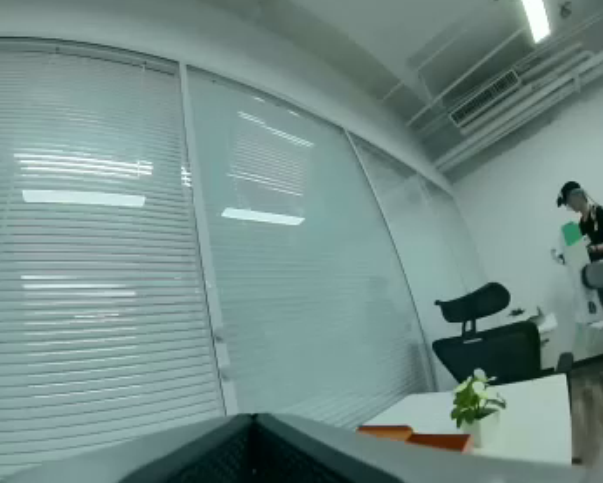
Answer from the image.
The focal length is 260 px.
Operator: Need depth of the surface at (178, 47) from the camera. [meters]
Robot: 1.074
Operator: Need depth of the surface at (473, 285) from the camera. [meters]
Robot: 2.268
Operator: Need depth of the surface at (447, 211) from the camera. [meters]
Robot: 2.559
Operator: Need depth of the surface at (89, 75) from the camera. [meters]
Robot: 0.704
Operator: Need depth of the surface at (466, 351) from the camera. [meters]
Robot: 1.105
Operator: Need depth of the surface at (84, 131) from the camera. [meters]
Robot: 0.608
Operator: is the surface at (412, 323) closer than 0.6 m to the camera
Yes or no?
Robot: no
